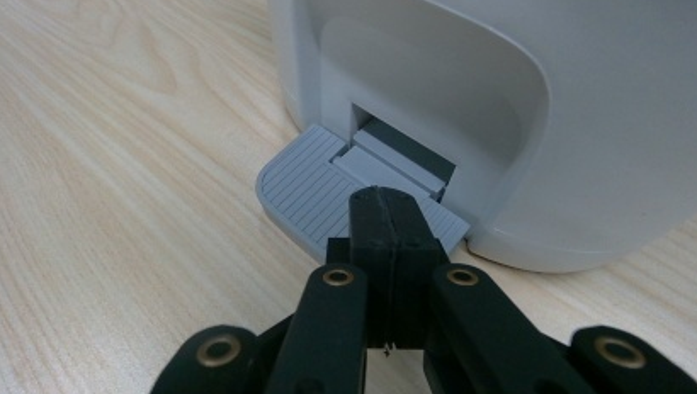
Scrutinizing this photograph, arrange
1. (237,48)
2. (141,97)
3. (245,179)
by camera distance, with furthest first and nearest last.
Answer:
(237,48), (141,97), (245,179)

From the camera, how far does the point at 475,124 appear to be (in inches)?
3.50

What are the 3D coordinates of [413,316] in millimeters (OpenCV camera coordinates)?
(14, 25, 77)

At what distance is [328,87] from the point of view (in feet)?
0.398

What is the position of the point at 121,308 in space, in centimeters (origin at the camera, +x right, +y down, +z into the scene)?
(-6.8, 3.3, 11.0)

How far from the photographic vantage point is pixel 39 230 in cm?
12.4

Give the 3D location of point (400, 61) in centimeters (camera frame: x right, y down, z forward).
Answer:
(1.3, -3.3, 9.1)

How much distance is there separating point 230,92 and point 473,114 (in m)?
0.125

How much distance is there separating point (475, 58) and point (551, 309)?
85 mm

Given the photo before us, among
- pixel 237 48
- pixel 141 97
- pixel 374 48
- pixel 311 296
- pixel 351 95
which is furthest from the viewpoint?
pixel 237 48

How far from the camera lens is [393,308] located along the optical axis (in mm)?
77

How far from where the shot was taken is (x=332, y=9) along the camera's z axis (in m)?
0.095

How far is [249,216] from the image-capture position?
0.132 meters

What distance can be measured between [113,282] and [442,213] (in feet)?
0.348

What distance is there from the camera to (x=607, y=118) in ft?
0.227

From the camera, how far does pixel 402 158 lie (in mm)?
129

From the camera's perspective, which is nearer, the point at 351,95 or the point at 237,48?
the point at 351,95

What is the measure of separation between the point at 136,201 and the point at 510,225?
126mm

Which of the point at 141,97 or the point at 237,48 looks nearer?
the point at 141,97

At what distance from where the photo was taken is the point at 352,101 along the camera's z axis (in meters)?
0.117

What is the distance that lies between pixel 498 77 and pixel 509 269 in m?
0.073

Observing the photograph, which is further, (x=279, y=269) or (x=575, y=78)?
(x=279, y=269)

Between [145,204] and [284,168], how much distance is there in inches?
2.09
